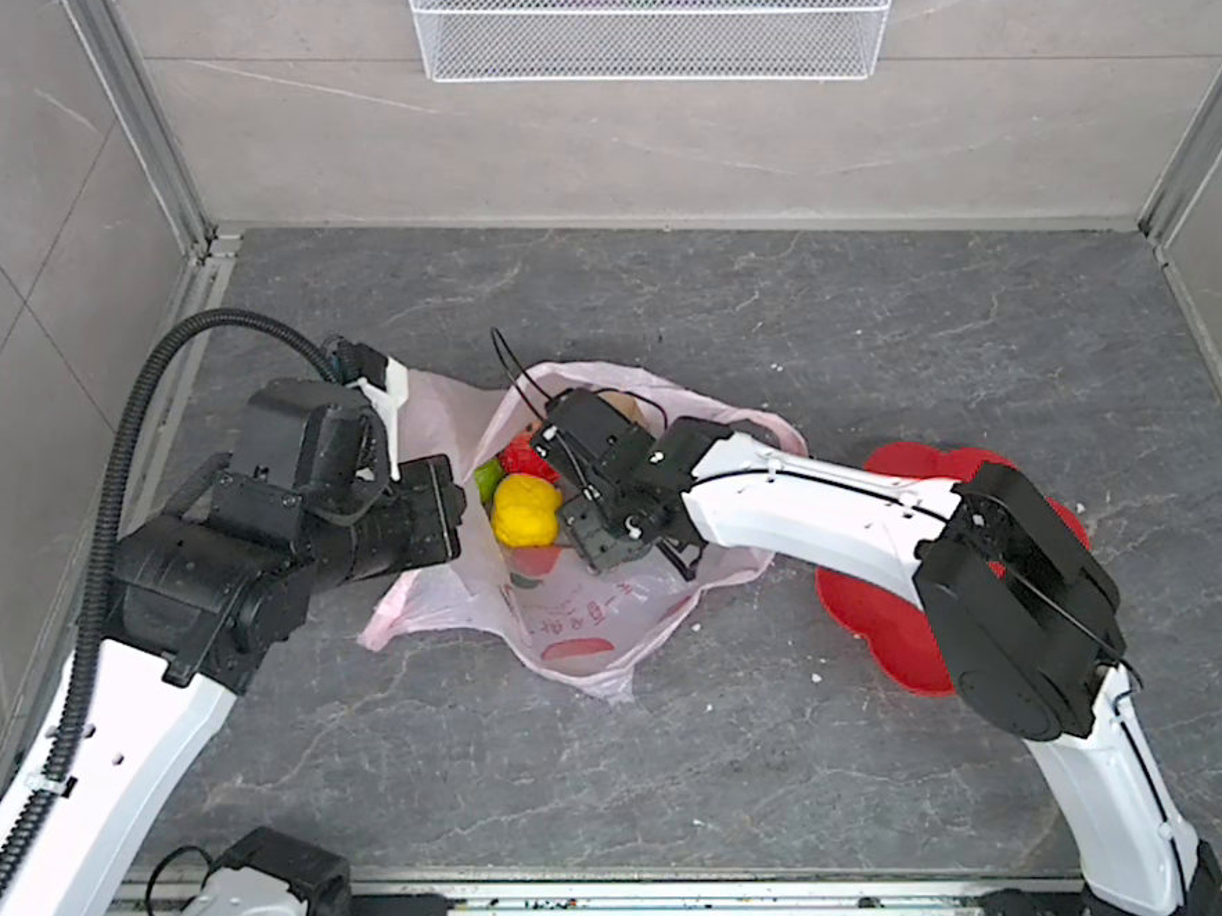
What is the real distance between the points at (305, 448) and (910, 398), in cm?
72.5
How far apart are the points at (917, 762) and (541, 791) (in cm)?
31.4
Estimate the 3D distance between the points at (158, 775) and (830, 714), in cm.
58.5
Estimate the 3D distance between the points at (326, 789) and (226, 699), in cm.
41.4
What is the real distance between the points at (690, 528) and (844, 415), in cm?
43.1
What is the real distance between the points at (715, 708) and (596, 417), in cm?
30.6
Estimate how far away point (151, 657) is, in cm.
45.1
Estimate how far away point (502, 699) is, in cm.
87.4
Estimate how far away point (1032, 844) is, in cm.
80.0
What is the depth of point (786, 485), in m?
0.624
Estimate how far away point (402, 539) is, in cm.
62.1
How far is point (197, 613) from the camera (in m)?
0.459
